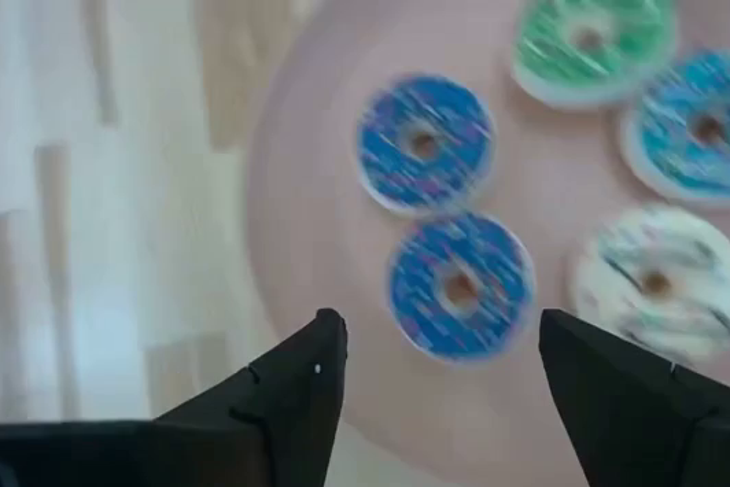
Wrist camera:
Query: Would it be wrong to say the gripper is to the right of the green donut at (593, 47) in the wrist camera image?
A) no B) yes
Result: B)
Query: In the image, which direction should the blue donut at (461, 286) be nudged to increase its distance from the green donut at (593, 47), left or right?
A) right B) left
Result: B)
